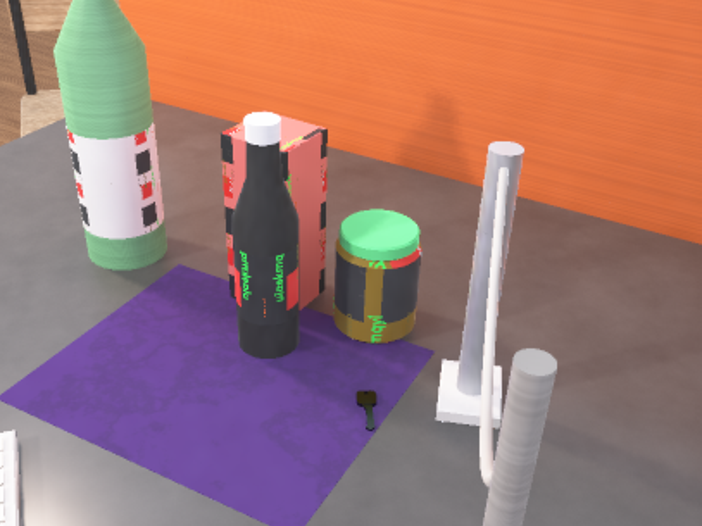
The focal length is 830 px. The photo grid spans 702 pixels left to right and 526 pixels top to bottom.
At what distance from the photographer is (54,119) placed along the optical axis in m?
2.168

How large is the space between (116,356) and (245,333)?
0.126 meters

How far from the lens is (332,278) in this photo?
0.919m

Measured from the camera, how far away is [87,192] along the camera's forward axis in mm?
877

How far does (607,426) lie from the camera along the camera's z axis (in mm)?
730

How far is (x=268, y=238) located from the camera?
0.725 meters

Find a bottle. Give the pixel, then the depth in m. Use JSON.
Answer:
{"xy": [111, 126], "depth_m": 0.833}

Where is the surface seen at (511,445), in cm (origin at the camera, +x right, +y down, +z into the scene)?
(5.5, 6.3, 28.3)

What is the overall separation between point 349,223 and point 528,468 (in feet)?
1.721

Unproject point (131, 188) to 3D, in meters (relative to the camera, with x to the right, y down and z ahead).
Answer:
(-0.229, -0.077, 0.875)

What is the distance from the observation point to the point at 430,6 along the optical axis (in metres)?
1.078

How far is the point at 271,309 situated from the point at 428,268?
24.4cm

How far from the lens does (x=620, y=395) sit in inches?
30.16

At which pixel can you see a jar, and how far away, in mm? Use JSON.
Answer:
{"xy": [376, 276], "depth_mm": 772}

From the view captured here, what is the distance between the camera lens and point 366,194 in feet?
3.589
